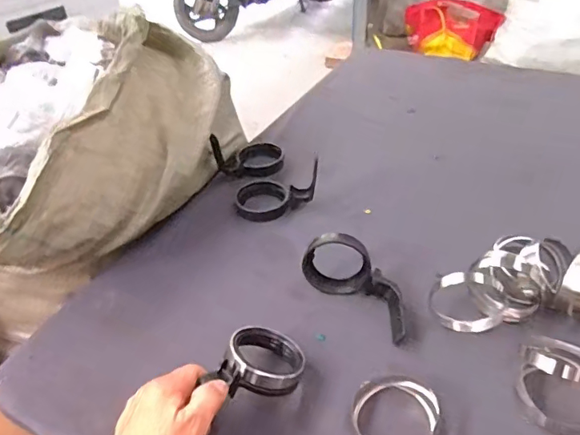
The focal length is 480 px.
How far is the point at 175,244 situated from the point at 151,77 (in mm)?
238

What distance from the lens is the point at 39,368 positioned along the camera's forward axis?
0.469m

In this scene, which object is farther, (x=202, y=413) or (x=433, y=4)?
(x=433, y=4)

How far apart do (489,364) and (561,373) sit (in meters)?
0.057

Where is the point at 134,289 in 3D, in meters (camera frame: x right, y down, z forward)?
(-0.175, 0.081, 0.535)

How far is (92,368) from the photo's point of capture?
1.576 feet

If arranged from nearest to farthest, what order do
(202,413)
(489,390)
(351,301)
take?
(202,413), (489,390), (351,301)

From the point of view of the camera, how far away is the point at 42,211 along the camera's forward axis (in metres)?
0.479

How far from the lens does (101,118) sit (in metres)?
0.521

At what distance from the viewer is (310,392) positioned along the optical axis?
0.430 m

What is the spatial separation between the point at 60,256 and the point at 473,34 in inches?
83.18

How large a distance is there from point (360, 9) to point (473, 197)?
167.8 centimetres

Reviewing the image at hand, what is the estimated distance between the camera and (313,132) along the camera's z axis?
2.625 feet

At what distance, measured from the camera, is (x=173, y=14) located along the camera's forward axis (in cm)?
238.5

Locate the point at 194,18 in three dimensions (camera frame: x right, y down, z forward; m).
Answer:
(-0.479, -0.997, 2.426)

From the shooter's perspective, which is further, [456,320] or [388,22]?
[388,22]

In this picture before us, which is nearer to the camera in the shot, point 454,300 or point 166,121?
point 454,300

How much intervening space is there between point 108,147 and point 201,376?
10.95 inches

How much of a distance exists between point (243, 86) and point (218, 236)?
1566 mm

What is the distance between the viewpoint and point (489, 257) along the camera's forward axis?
18.85 inches

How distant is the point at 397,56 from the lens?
106.8cm

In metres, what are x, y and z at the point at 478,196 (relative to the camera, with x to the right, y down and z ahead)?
(0.257, -0.028, 0.656)

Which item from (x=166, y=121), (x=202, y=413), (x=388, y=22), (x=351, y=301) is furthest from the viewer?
(x=388, y=22)
